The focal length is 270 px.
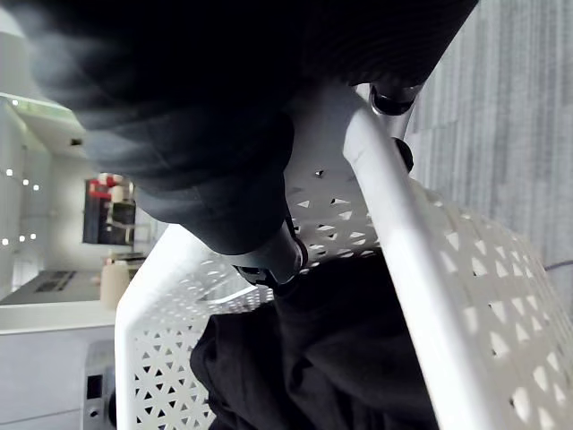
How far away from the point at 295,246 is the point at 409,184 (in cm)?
4.4

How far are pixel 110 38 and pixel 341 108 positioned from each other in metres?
0.051

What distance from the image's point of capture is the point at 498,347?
0.069 meters

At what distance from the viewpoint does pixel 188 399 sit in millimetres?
217

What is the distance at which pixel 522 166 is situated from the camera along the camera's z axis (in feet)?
1.866

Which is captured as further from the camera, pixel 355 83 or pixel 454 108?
pixel 454 108

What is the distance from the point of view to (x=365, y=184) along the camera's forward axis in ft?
0.221

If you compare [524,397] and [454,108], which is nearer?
[524,397]

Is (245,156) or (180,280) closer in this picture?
(245,156)

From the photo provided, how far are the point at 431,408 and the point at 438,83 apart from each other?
0.885 m

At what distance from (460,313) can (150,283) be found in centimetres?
11.7

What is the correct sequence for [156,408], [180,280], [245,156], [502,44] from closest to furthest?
[245,156] < [180,280] < [156,408] < [502,44]

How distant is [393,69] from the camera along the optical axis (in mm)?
76

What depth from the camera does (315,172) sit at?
0.085 meters

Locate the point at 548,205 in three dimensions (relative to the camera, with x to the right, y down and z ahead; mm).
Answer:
(531, -37, 525)

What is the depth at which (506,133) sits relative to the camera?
23.58 inches

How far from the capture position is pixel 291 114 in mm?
66

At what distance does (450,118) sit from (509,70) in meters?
0.149

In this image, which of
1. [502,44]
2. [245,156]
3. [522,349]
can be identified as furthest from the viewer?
[502,44]

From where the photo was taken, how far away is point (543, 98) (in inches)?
21.29

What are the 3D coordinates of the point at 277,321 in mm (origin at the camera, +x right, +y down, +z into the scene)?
(-1, 66, 185)

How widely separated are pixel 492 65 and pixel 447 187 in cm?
29.6

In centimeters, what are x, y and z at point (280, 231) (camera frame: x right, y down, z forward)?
(0.1, 0.2, 7.7)
